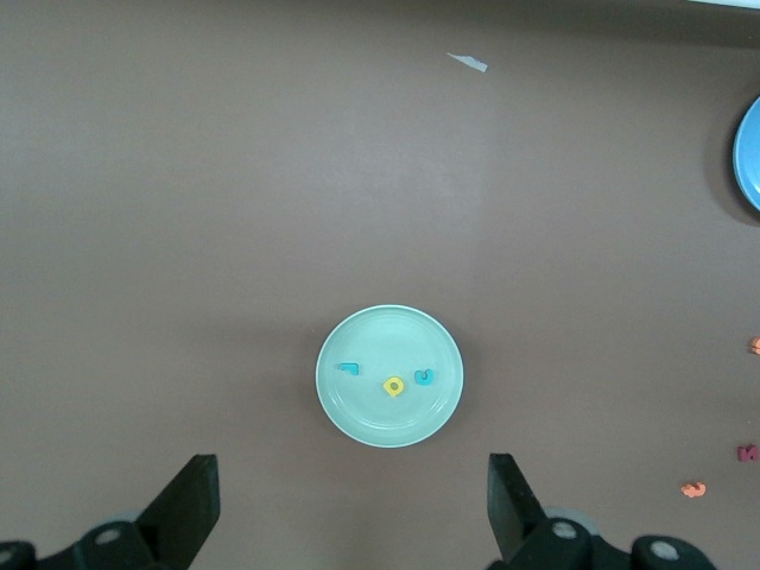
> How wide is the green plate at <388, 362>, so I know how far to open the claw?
0.196 m
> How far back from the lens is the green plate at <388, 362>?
0.635 m
